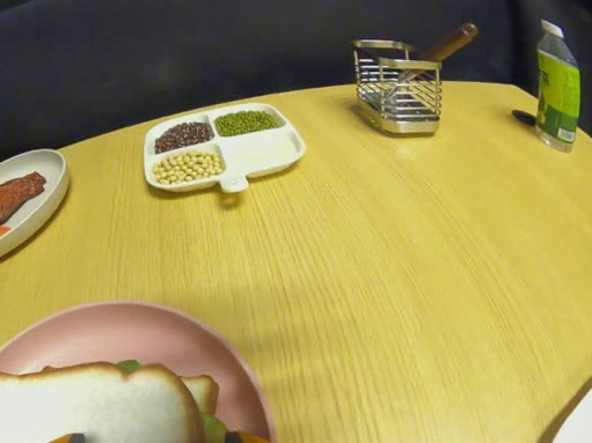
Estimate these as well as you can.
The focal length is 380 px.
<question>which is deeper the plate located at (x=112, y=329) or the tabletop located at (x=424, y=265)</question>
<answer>The tabletop.</answer>
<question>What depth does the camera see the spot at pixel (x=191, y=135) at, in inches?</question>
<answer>15.7 in.</answer>
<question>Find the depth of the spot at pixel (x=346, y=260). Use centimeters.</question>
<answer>27.2 cm.</answer>
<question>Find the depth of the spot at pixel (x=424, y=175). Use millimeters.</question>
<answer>355 mm.</answer>
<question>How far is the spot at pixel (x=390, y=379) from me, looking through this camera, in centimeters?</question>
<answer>19.8 cm.</answer>
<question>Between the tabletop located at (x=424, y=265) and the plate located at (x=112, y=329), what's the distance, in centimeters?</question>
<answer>22.2 cm.</answer>
